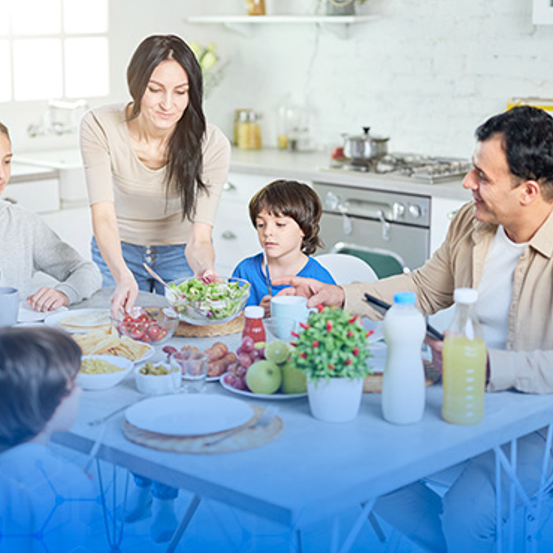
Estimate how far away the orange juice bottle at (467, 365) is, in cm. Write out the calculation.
Edge pixels: (464, 288), (464, 425)
True span ~ 23.2 cm
Span in the image = 425 - 288 = 137 px
Focal length ~ 1130 px
Distance from the camera = focal length * true span / span in the image = 1130 * 23.2 / 137 = 191.4 cm
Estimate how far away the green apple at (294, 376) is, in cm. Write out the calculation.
Edge pixels: (290, 362), (290, 394)
True span ~ 5.8 cm
Span in the image = 394 - 362 = 32 px
Distance from the camera = focal length * true span / span in the image = 1130 * 5.8 / 32 = 204.8 cm
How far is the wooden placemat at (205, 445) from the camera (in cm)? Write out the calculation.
Edge pixels: (126, 438), (283, 421)
True span ~ 25.6 cm
Span in the image = sqrt((283 - 126)**2 + (438 - 421)**2) = 158 px
Distance from the camera = focal length * true span / span in the image = 1130 * 25.6 / 158 = 183.1 cm
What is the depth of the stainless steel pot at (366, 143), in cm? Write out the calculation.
Edge pixels: (343, 145), (388, 145)
True span ~ 18.6 cm
Span in the image = 388 - 343 = 45 px
Distance from the camera = focal length * true span / span in the image = 1130 * 18.6 / 45 = 467.1 cm
